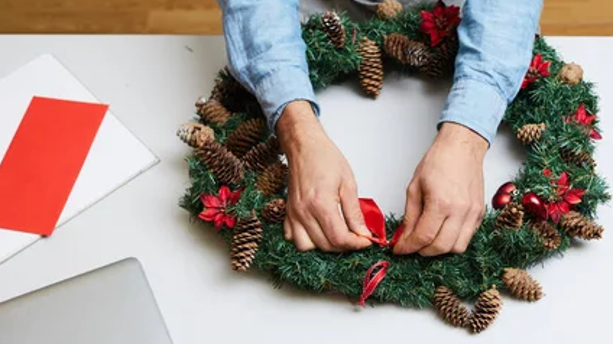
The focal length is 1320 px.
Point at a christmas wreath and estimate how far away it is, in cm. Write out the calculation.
Location: (378, 272)
Edge pixels: (190, 165), (606, 185)
Span in the image = √((606 - 190)² + (185 - 165)²) = 416 px
Physical span ≈ 55.9 cm
Depth = focal length · physical span / span in the image = 1320 · 55.9 / 416 = 177.4 cm
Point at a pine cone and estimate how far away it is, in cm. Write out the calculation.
Location: (246, 242)
Edge pixels: (237, 271), (253, 216)
Span in the image = √((253 - 237)² + (271 - 216)²) = 57 px
Physical span ≈ 7.5 cm
Depth = focal length · physical span / span in the image = 1320 · 7.5 / 57 = 173.7 cm
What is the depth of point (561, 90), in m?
1.84
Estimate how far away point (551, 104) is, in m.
1.83
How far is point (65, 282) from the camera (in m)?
1.73
